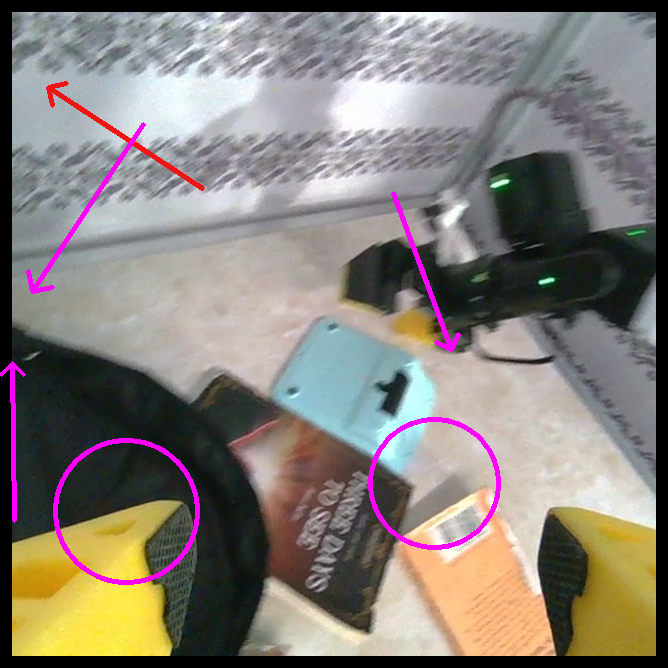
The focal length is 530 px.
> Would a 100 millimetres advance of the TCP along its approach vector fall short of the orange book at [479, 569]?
Yes
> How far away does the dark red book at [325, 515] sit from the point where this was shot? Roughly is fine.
440 millimetres
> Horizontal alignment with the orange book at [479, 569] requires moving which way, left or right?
Right
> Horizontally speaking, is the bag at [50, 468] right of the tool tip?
No
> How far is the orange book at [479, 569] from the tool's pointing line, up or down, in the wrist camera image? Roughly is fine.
303 millimetres down
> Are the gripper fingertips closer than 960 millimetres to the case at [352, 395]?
Yes
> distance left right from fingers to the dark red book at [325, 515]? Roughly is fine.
34 millimetres left
